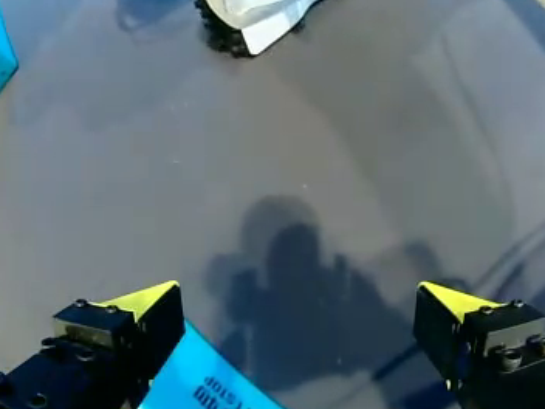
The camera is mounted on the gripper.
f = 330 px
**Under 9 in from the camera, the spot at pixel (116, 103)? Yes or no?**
No

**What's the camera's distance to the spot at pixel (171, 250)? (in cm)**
About 30.1 cm from the camera.

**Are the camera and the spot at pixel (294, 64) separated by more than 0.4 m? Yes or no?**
No

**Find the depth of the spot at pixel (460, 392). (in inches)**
2.8 in.

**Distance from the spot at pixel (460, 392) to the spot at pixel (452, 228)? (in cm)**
24.3 cm

